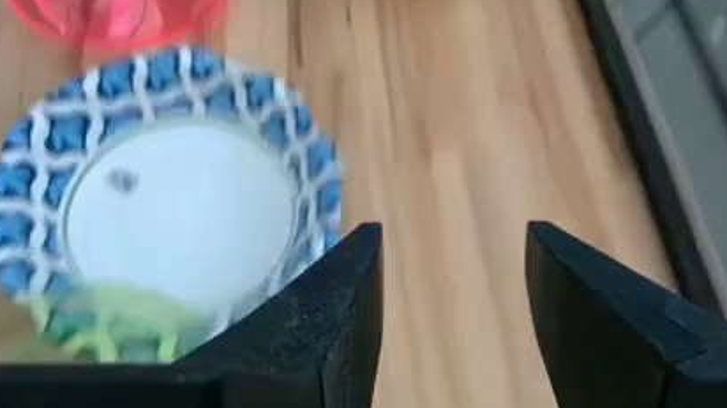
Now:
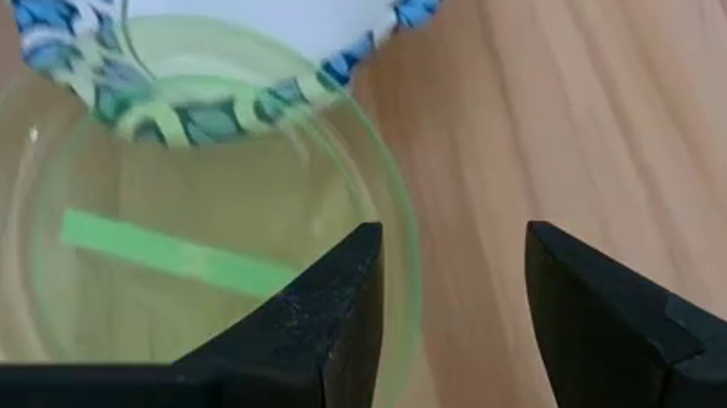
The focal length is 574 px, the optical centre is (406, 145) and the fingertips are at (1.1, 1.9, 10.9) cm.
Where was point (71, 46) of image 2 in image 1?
[26, 260]
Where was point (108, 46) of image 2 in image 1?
[51, 252]
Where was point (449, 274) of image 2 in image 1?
out of view
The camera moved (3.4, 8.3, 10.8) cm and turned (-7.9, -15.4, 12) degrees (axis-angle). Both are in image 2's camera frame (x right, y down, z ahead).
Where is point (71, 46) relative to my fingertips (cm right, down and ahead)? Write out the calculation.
Same point in image 1: (26, 260)
Lens distortion: small
Without the rotation = (26, 260) rotated by (7.9, 15.4, -12) degrees = (242, 222)
Shift in y = 222 - 46 = 176 px
Pixels from centre = 222 - 145 = 77 px
Depth = (focal length * move down - pixels from centre * move ahead) / shift = (574 * 8.3 - 77 * 10.8) / 176 = (4764.2 - 831.6) / 176 = 3932.6 / 176 = 22.3 cm
Right of the camera = (x - centre x) * depth / focal length = (71 - 406) * 22.3 / 574 = -13.0 cm
Down from the camera = (y - centre y) * depth / focal length = (46 - 145) * 22.3 / 574 = -3.8 cm
Offset = (right, down, depth) - fingertips = (-13.0, -3.8, 22.3) - (1.1, 1.9, 10.9) = (-14.1, -5.7, 11.4) cm
Between the fingers? no
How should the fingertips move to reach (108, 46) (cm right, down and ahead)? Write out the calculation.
Same point in image 1: (51, 252)
Lens distortion: small
Without the rotation = (51, 252) rotated by (7.9, 15.4, -12) degrees = (259, 212)
Shift in y = 212 - 46 = 166 px
Pixels from centre = 212 - 145 = 67 px
Depth = (focal length * move down - pixels from centre * move ahead) / shift = (574 * 8.3 - 67 * 10.8) / 166 = (4764.2 - 723.6) / 166 = 4040.6 / 166 = 24.3 cm
Right of the camera = (x - centre x) * depth / focal length = (108 - 406) * 24.3 / 574 = -12.6 cm
Down from the camera = (y - centre y) * depth / focal length = (46 - 145) * 24.3 / 574 = -4.2 cm
Offset = (right, down, depth) - fingertips = (-12.6, -4.2, 24.3) - (1.1, 1.9, 10.9) = (-13.7, -6.1, 13.4) cm
Between the fingers? no
